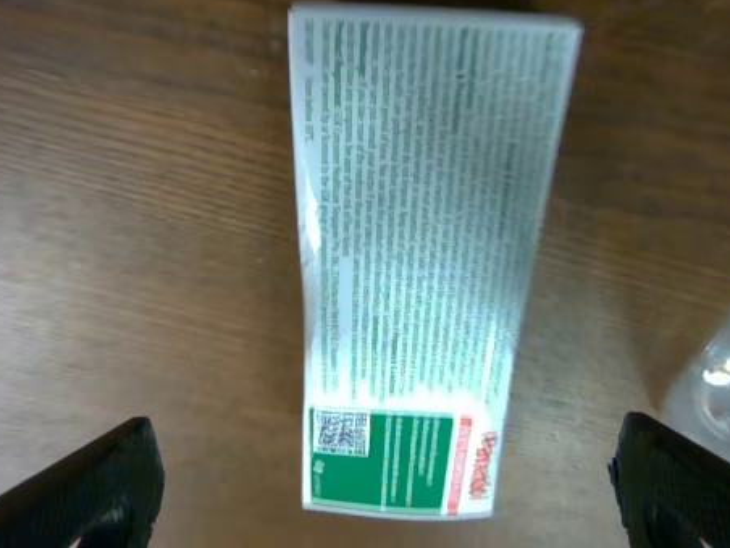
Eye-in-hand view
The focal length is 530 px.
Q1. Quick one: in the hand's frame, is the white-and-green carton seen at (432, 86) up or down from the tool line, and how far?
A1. It's 5.8 centimetres up.

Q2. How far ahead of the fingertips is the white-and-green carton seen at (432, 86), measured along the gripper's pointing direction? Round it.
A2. 1 inch ahead.

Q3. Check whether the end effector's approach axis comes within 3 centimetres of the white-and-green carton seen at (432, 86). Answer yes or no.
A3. no

